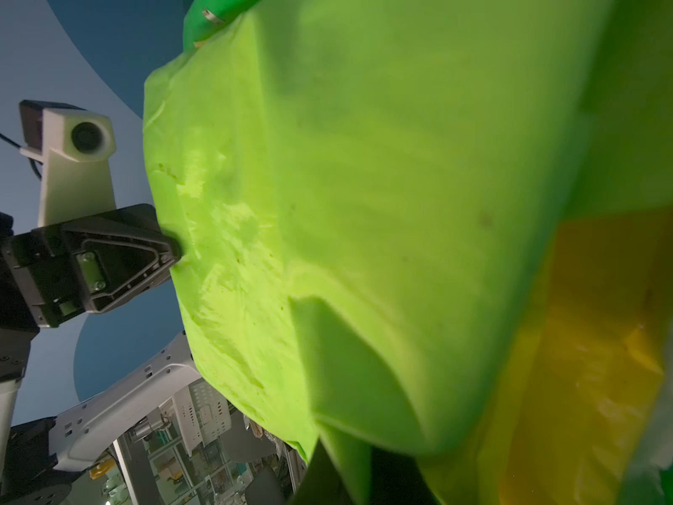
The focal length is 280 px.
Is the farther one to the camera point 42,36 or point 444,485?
point 42,36

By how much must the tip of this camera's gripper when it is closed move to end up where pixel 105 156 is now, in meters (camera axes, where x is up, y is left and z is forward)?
(0.111, 0.166, 0.108)

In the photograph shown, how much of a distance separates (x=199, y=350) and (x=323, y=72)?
0.629ft

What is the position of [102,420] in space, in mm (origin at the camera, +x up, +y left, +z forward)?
(-213, 318, 406)

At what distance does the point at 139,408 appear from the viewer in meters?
0.42

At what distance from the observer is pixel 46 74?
49.6cm

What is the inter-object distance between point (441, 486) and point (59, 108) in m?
0.27

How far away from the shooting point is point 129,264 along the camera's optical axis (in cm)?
20.6

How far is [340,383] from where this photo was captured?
7.7 centimetres

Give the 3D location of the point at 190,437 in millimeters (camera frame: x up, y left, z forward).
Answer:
(-513, 431, 875)

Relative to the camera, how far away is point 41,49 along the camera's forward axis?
48.2 cm

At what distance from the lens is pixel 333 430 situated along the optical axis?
0.233ft

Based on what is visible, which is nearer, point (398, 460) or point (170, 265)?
point (398, 460)

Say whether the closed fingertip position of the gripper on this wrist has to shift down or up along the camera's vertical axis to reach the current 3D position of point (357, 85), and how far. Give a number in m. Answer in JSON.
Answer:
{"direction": "up", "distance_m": 0.077}

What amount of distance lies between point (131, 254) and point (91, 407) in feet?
1.17

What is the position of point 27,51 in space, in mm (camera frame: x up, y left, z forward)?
(306, 504, 476)

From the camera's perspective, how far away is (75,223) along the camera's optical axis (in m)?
0.20

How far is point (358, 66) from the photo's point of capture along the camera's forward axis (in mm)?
51

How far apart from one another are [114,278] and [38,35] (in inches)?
21.64

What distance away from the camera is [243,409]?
0.584 feet

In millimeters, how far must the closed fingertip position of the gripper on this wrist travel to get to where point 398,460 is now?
35

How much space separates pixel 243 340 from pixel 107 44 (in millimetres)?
640

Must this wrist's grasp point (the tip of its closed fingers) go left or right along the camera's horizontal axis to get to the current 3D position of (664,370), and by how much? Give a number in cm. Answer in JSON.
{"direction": "right", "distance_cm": 9.7}

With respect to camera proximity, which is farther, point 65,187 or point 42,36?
point 42,36

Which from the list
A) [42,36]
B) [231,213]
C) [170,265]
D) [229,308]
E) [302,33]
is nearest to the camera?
[302,33]

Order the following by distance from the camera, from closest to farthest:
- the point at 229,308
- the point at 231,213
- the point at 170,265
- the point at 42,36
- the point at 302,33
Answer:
the point at 302,33 < the point at 231,213 < the point at 229,308 < the point at 170,265 < the point at 42,36

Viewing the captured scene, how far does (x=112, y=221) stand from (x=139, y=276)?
1.59 inches
